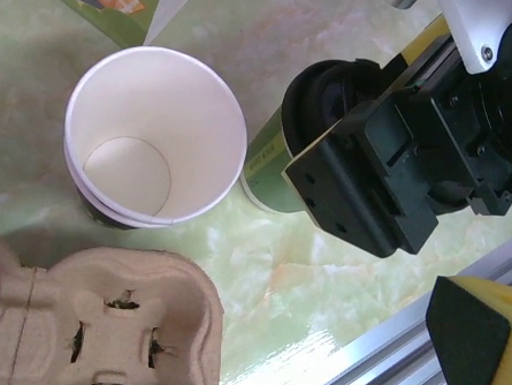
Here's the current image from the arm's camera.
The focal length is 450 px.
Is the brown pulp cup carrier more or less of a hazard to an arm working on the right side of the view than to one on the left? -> less
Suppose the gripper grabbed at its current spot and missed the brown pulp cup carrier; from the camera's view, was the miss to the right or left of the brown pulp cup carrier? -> right
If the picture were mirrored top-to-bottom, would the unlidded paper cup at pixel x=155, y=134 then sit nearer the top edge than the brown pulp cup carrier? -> no
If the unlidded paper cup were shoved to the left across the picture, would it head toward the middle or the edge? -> the edge
